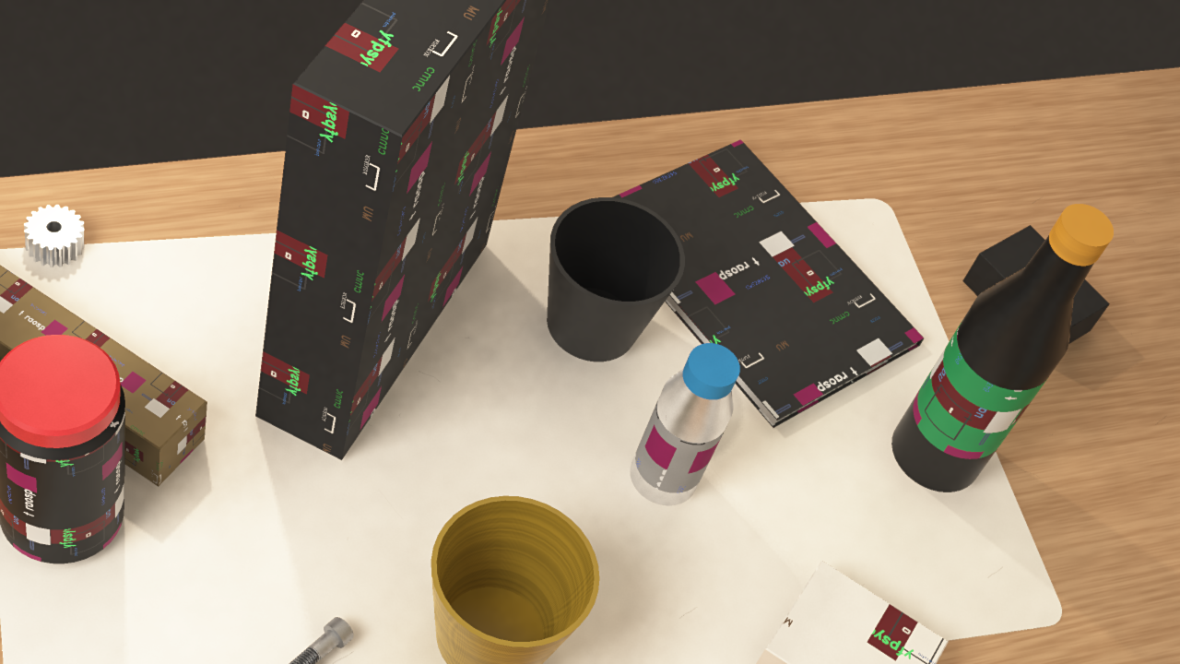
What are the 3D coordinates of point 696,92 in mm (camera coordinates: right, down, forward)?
(139, -312, 2373)

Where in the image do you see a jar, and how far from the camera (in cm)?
[61, 448], 90.5 cm

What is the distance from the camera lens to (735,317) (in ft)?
3.892

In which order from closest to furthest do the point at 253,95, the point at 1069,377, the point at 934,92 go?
1. the point at 1069,377
2. the point at 934,92
3. the point at 253,95

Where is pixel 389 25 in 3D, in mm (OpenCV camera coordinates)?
(-98, -150, 889)

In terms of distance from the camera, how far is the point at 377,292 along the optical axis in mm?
952

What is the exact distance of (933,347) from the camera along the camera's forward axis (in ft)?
4.002

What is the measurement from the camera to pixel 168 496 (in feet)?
3.391

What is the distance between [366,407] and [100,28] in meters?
1.315

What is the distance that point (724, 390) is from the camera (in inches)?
40.02

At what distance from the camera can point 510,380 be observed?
1.131 m

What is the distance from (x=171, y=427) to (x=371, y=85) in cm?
26.2

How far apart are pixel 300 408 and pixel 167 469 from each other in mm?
82

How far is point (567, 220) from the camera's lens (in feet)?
3.687

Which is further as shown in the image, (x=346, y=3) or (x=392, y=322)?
(x=346, y=3)

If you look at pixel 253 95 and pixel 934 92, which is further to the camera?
pixel 253 95

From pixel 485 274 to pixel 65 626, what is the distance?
1.157 ft

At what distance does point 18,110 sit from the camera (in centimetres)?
212.0
